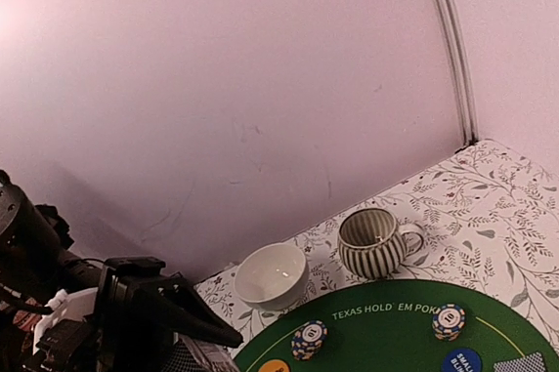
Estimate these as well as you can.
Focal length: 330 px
The striped cup at (x=368, y=257), as compared with the white bowl at (x=273, y=275), is found further to the right in the image.
the way the blue disc at (x=462, y=366) has to move sideways to be horizontally centred in the shot: left.
Pushing the white bowl at (x=273, y=275) to the blue disc at (x=462, y=366) moves it, in depth from the camera, closer
